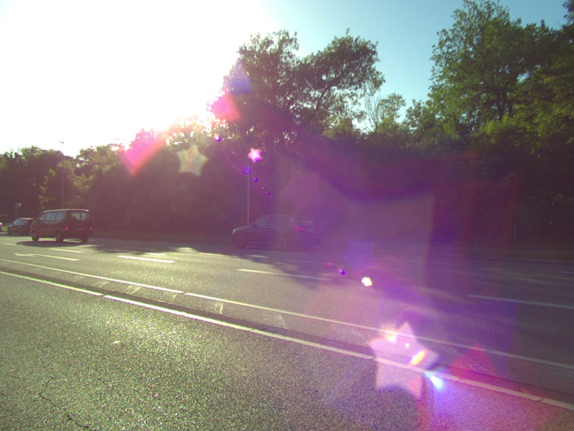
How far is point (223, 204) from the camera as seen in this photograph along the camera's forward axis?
35.3 meters

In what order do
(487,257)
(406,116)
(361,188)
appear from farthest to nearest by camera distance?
(406,116) → (361,188) → (487,257)

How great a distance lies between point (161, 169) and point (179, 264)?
1421 inches

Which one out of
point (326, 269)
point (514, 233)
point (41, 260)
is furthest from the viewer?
point (514, 233)

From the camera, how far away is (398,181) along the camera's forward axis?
25.4 m

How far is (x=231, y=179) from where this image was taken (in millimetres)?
34993

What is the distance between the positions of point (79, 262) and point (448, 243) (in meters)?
18.1

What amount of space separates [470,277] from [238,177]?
25.5 meters

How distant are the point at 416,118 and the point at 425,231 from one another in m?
28.5

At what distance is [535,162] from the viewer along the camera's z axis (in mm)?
28841

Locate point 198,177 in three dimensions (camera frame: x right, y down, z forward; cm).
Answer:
(-689, -284, 3465)

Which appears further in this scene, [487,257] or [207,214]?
[207,214]

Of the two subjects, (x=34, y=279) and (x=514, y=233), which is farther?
(x=514, y=233)

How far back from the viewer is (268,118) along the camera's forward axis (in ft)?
106

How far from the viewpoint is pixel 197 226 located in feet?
126

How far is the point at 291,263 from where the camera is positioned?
48.2ft

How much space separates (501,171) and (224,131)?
1937cm

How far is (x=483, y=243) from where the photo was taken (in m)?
23.2

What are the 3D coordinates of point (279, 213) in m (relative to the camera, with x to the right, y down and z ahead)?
(-0.57, -0.19, 31.71)

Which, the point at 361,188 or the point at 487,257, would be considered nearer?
the point at 487,257

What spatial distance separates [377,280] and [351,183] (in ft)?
63.9

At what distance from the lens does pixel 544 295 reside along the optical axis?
8342mm

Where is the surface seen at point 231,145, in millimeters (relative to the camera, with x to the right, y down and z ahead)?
(-4521, -5550, 36324)
